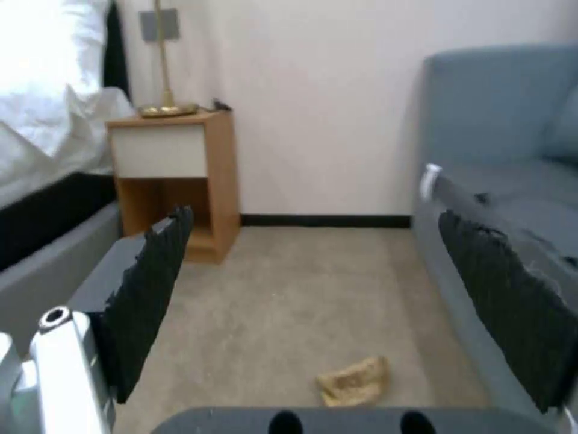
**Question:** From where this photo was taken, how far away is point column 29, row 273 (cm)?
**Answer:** 79.5 centimeters

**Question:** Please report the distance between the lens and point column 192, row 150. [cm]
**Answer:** 106.4 centimeters

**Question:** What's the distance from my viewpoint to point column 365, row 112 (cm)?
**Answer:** 126.8 centimeters

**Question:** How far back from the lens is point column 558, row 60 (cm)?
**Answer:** 97.8 centimeters

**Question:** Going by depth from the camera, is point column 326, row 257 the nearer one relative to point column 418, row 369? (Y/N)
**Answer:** N

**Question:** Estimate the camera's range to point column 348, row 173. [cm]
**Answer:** 134.1 centimeters

